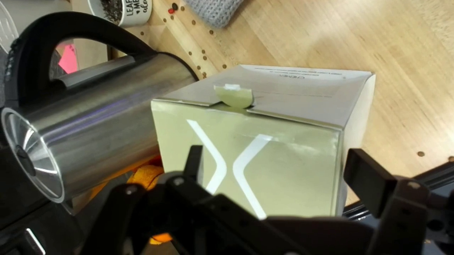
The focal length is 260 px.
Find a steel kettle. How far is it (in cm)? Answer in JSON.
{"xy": [78, 124], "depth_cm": 27.9}
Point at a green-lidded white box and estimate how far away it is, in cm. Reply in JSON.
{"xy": [276, 124], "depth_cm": 16.7}
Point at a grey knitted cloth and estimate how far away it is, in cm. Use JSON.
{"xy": [215, 11], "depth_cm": 30.0}
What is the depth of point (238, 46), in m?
0.338
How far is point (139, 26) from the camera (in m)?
0.422
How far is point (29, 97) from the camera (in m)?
0.269
